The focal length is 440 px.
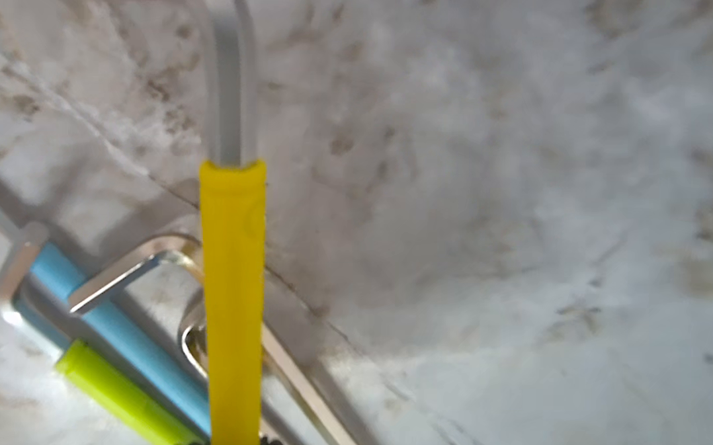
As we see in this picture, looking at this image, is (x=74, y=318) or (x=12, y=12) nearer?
(x=12, y=12)

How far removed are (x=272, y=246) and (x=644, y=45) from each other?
0.257ft

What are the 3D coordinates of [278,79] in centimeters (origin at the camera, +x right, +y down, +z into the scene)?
(-1.6, -2.7, 8.8)

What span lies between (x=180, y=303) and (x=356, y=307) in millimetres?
41

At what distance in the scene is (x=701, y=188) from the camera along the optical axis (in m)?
0.110

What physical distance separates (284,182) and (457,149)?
0.117ft

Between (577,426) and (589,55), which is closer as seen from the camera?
(589,55)

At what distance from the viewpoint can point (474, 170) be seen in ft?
0.331

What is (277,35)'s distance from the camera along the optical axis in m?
0.085

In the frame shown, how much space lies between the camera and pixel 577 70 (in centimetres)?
9.8

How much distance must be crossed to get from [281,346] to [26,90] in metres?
0.078

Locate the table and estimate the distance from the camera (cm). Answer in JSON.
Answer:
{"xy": [574, 161], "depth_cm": 10.4}

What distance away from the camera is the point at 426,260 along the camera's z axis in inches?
4.17

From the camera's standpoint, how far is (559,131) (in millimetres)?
101

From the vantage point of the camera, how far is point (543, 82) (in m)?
0.098

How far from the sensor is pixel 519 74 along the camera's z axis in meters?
0.096

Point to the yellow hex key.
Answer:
(233, 297)

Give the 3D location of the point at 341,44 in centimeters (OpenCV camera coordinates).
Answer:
(-0.4, -3.2, 8.8)

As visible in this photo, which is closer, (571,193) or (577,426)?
(571,193)

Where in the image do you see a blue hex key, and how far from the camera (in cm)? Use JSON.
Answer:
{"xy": [121, 326], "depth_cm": 9.4}

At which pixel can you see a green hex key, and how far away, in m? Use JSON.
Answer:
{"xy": [123, 388], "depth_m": 0.099}
